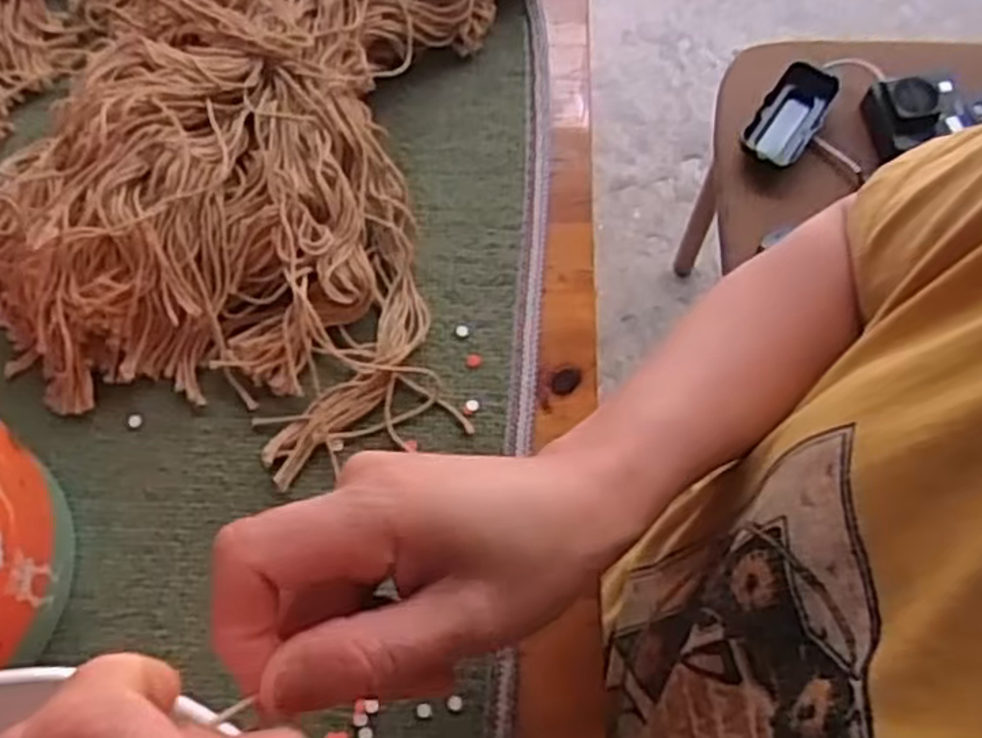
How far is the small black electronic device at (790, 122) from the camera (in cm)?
81.2
